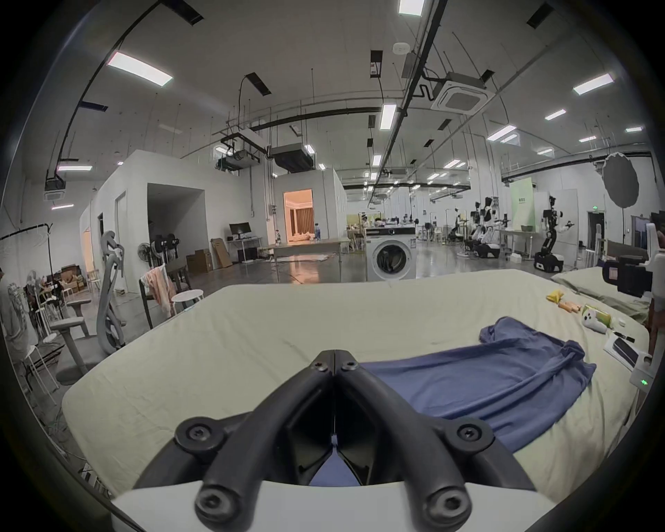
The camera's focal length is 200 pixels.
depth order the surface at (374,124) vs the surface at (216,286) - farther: the surface at (374,124)
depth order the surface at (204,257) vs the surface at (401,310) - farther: the surface at (204,257)
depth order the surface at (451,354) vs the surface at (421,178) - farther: the surface at (421,178)
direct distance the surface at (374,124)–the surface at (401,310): 28.5 ft
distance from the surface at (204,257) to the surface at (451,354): 18.9 ft
